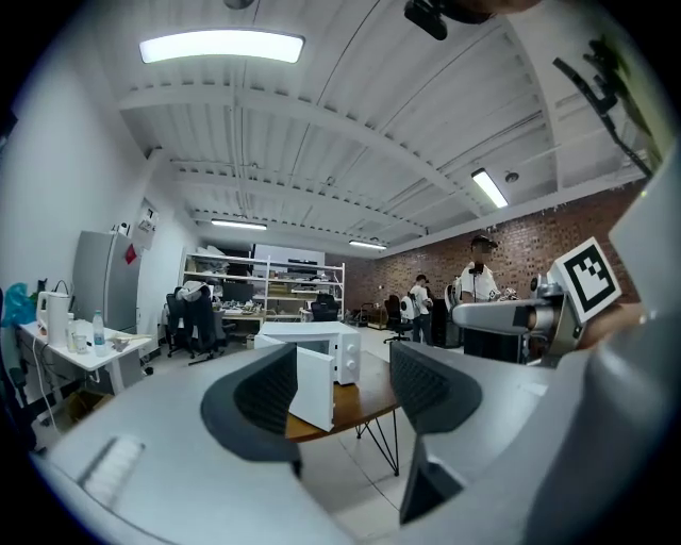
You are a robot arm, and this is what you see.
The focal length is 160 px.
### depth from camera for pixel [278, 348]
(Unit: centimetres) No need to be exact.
About 8 cm

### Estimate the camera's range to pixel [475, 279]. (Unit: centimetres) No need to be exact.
About 147 cm

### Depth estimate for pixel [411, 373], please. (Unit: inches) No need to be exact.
About 3 in

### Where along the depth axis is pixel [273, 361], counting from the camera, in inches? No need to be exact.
About 3 in

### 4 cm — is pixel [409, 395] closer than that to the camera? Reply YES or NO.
NO

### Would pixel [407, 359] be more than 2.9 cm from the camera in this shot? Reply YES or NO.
YES

